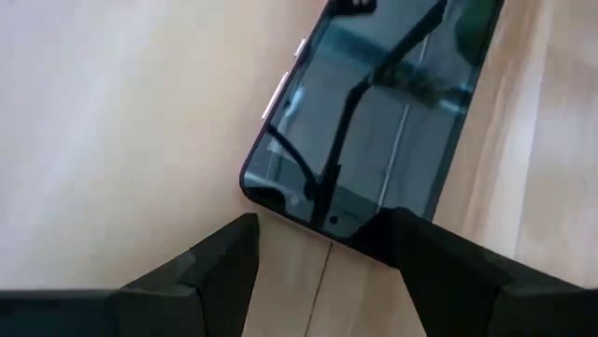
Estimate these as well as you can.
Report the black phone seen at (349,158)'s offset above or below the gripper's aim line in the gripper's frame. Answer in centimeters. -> up: 2.1 cm
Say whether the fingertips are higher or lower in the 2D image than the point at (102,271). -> higher
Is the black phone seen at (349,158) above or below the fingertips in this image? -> above
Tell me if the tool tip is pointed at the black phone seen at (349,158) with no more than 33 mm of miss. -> yes
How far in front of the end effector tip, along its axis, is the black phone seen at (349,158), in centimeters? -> 1.1 cm
